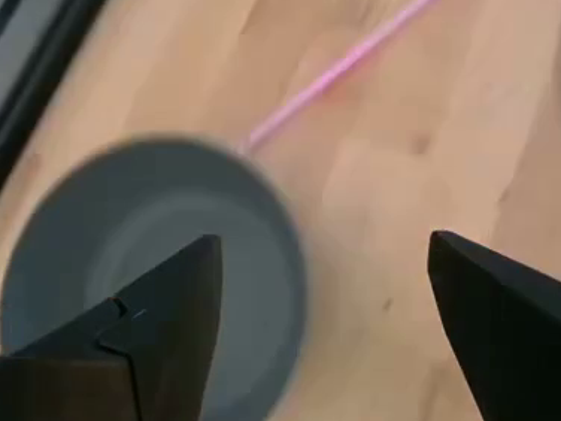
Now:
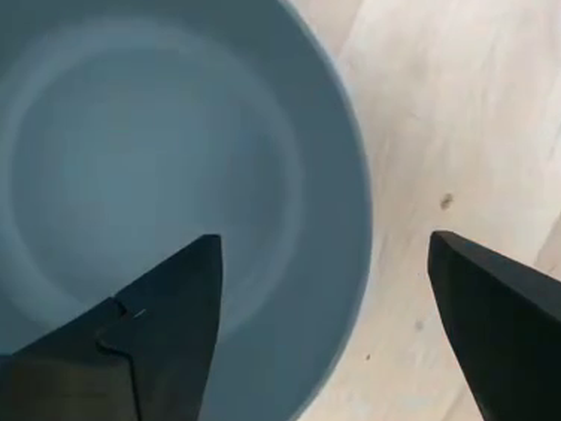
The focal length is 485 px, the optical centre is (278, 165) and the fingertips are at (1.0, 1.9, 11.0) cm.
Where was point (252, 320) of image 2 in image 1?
[238, 402]
